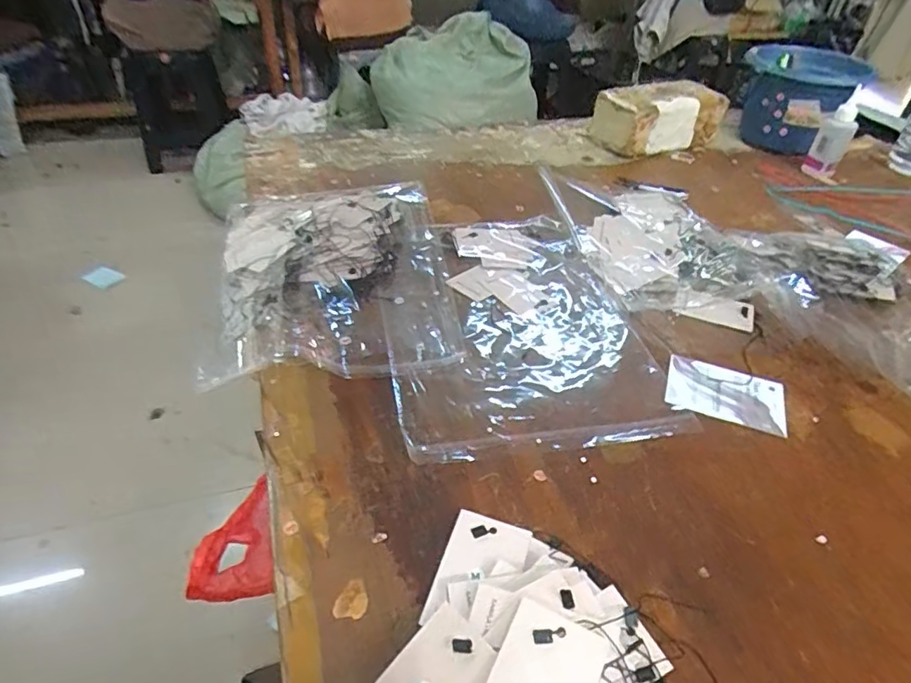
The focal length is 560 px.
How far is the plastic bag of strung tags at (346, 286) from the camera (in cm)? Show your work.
Opposite edges: (203, 348), (464, 348)
Actual span ≈ 28.5 cm
Span in pixels = 464 - 203 = 261 px
Distance from the camera = focal length × actual span / span in pixels = 560 × 28.5 / 261 = 61.1 cm
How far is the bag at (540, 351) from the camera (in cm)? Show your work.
Opposite edges: (397, 418), (695, 418)
Actual span ≈ 30.5 cm
Span in pixels = 695 - 397 = 298 px
Distance from the camera = focal length × actual span / span in pixels = 560 × 30.5 / 298 = 57.3 cm
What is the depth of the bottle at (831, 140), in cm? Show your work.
Opposite edges: (859, 85), (815, 178)
Actual span ≈ 15.6 cm
Span in pixels = √((859 - 815)² + (178 - 85)²) = 103 px
Distance from the camera = focal length × actual span / span in pixels = 560 × 15.6 / 103 = 84.8 cm
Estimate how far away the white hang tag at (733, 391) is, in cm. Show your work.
Opposite edges: (666, 378), (785, 412)
Actual span ≈ 11.2 cm
Span in pixels = √((785 - 666)² + (412 - 378)²) = 124 px
Distance from the camera = focal length × actual span / span in pixels = 560 × 11.2 / 124 = 50.6 cm
